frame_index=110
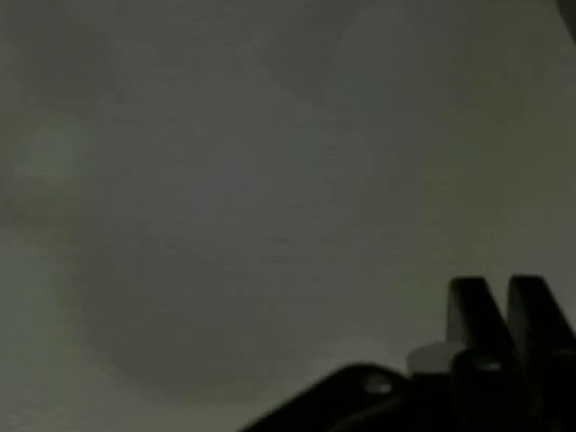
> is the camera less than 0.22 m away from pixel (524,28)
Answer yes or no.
no
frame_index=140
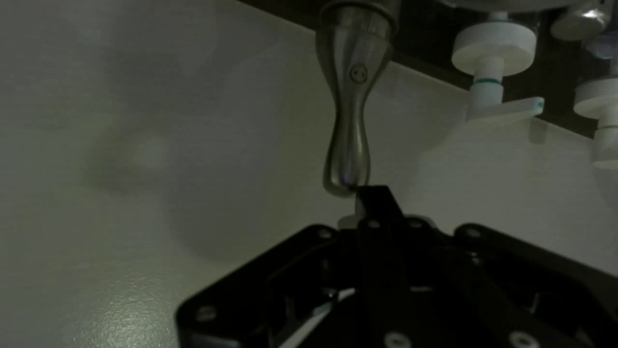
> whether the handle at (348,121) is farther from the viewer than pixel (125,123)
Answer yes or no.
no
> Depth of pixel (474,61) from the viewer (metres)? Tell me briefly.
Roughly 0.285 m from the viewpoint.
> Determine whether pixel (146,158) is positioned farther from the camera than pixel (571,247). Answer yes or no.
no
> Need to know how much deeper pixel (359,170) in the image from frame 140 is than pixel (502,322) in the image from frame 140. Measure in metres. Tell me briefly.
Estimated 0.112 m.
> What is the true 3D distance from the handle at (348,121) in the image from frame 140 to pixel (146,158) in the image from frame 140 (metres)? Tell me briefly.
About 0.185 m.
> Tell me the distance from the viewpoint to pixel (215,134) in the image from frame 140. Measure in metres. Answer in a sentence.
I'd say 0.308 m.
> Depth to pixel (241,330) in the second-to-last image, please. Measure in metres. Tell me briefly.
Close to 0.347 m.
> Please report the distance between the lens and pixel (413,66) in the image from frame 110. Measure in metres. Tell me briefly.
Estimated at 0.354 m.
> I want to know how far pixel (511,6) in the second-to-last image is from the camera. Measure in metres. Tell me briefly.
Around 0.358 m.
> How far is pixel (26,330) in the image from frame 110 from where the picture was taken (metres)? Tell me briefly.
Somewhere near 0.327 m.
